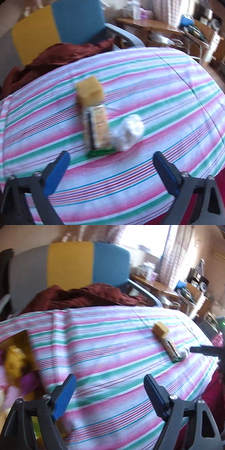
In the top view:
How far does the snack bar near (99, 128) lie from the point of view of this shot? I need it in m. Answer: It's about 0.201 meters away.
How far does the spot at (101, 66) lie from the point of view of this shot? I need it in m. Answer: It's about 0.329 meters away.
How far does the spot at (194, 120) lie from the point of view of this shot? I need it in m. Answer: It's about 0.216 meters away.
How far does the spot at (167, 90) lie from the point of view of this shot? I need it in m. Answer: It's about 0.267 meters away.
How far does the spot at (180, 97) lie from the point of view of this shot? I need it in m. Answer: It's about 0.254 meters away.
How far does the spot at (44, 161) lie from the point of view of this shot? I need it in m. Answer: It's about 0.182 meters away.
